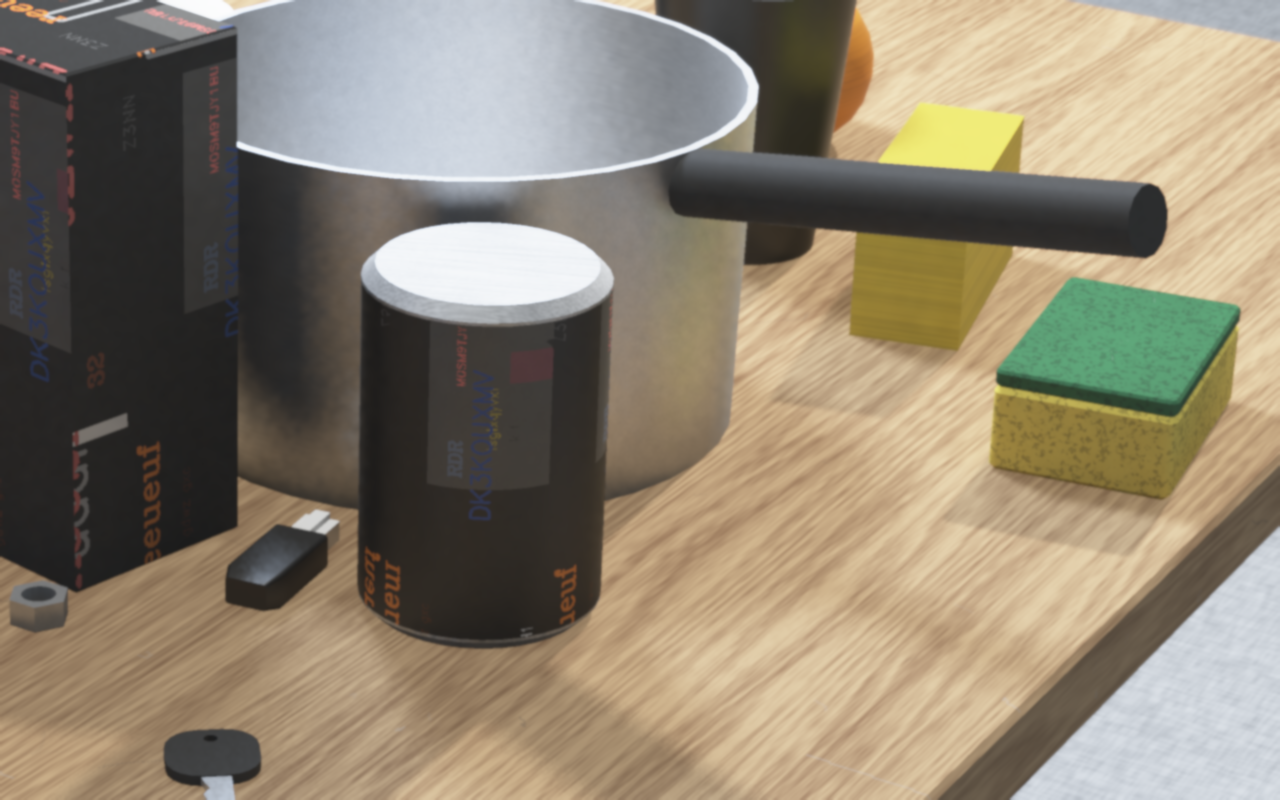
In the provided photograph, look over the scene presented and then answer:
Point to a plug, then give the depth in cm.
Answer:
(281, 563), 115.6 cm

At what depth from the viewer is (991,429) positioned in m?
1.266

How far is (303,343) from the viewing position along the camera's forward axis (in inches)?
47.39

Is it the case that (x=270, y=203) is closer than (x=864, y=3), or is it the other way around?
(x=270, y=203)

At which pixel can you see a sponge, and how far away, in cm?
[1114, 387], 124.6 cm

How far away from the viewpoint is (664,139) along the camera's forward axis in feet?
4.391

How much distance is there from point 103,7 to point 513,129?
0.248 m

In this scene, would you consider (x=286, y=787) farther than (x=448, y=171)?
No

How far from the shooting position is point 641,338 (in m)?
1.218

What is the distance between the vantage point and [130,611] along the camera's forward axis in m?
1.149

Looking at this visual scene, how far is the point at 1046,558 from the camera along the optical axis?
47.59 inches

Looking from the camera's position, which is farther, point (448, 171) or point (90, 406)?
point (448, 171)

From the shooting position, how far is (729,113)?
1.296 m

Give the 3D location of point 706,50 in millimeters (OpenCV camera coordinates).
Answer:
(23, -119, 1309)

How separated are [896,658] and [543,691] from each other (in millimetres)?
109

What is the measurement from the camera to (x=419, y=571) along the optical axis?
3.691 ft

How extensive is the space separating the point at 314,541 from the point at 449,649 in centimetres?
6.4

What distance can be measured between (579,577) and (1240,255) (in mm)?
422

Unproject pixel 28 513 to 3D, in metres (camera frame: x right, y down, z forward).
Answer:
(-0.186, 0.034, 1.162)
